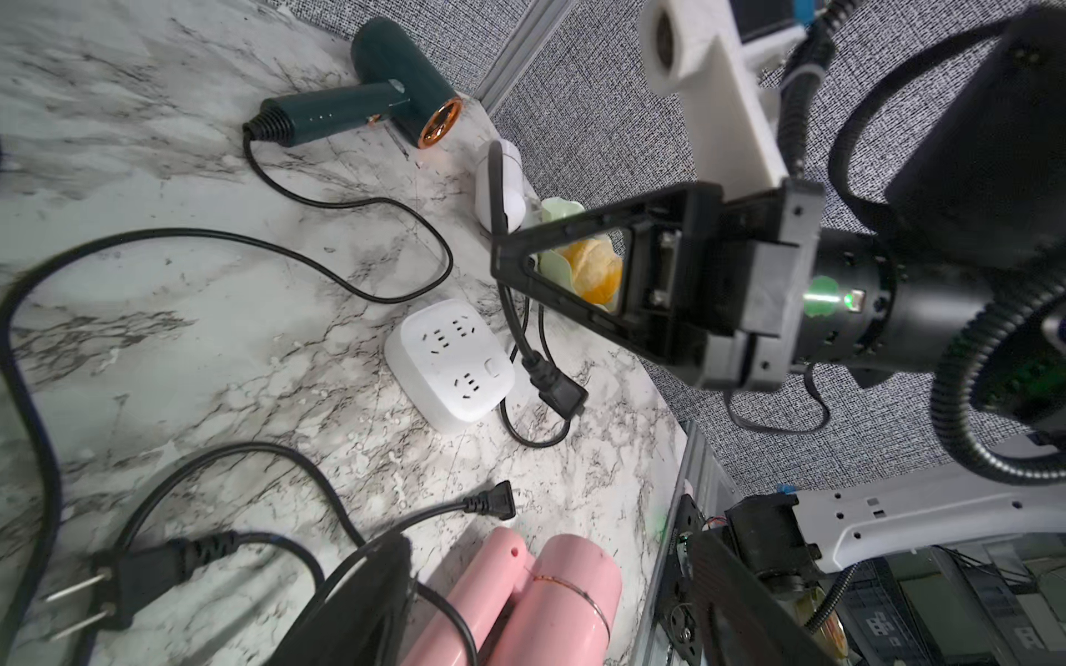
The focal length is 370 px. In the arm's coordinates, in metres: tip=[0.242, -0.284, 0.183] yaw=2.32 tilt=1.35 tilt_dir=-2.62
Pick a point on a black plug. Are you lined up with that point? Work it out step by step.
Black plug: at (135, 576)
Going straight down, the gripper lands at: (296, 637)
Offset right in the image ≈ -0.071 m
Offset up in the image ≈ 0.009 m
Image right, in the arm's axes = (cos(yaw), sin(yaw)) = (cos(2.32), sin(2.32)) = (-0.681, 0.732)
Image up, in the arm's axes = (-sin(yaw), cos(yaw)) = (-0.732, -0.681)
Move = offset right × image right + offset up × image up = -0.071 × (-0.681, 0.732) + 0.009 × (-0.732, -0.681) = (0.042, -0.058) m
Goal = tip + move = (0.242, -0.284) + (0.042, -0.058) = (0.284, -0.342) m
Length of the move = √(0.042² + (-0.058)²) = 0.072 m
Lined up (within 0.02 m)? 0.072 ≥ 0.02, so no
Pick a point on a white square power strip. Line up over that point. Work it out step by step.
White square power strip: at (446, 357)
Going straight down, the gripper lands at: (296, 637)
Offset right in the image ≈ 0.026 m
Offset up in the image ≈ 0.167 m
Image right, in the arm's axes = (cos(yaw), sin(yaw)) = (cos(2.32), sin(2.32)) = (-0.681, 0.732)
Image up, in the arm's axes = (-sin(yaw), cos(yaw)) = (-0.732, -0.681)
Move = offset right × image right + offset up × image up = 0.026 × (-0.681, 0.732) + 0.167 × (-0.732, -0.681) = (-0.140, -0.095) m
Goal = tip + move = (0.242, -0.284) + (-0.140, -0.095) = (0.102, -0.379) m
Length of the move = √((-0.140)² + (-0.095)²) = 0.169 m
Lined up before moving (within 0.02 m)? 0.169 ≥ 0.02, so no
